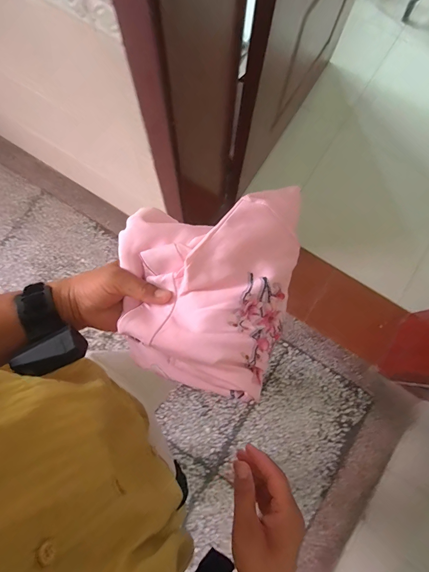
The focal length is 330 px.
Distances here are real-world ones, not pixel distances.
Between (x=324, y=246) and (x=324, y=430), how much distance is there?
2.601 feet

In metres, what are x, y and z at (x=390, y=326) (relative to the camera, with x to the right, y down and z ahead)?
(0.697, 0.163, 1.306)

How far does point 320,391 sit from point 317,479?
310 mm

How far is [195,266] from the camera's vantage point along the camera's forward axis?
1.013ft

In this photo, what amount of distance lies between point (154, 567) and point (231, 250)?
258mm

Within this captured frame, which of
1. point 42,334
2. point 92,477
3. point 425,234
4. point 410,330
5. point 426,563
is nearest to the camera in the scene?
point 92,477

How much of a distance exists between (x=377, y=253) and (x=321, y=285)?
1.207 feet

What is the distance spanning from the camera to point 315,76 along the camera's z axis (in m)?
1.43

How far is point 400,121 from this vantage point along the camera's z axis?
5.232 feet

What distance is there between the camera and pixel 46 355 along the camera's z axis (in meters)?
0.32

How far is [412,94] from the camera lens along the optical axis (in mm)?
1620

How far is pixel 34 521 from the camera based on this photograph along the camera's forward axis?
178 millimetres

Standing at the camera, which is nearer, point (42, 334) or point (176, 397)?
point (42, 334)

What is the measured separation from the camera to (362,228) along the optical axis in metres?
1.51

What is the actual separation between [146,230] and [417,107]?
183.1 cm

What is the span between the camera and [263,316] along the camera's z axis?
0.31m

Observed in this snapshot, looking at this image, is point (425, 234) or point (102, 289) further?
point (425, 234)

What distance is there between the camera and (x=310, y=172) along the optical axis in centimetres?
151.6

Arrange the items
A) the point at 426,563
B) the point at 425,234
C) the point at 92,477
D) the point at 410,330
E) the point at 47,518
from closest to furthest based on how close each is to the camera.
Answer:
the point at 47,518, the point at 92,477, the point at 426,563, the point at 410,330, the point at 425,234

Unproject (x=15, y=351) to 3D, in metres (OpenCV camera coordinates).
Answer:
(-0.200, 0.066, 0.321)

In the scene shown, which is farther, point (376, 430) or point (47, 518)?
point (376, 430)

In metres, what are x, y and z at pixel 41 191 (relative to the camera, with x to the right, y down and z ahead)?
(-0.764, -0.415, 1.432)

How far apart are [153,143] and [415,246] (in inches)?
48.32
